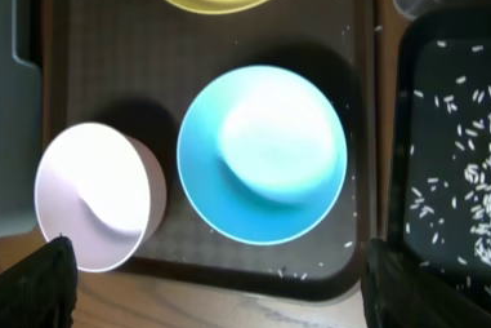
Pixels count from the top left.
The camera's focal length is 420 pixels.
(1) In this photo, would you say the black tray @ (147, 52) is down or up from the cup @ (98, 182)?
Solution: up
(2) are the fingers sitting to the right of the cup @ (98, 182)? Write 1 for yes and 0 for no.
Solution: 1
(3) As the picture shows it, must the black tray @ (147, 52) be moved right or left so that it lines up with the unmoving gripper?
Solution: right
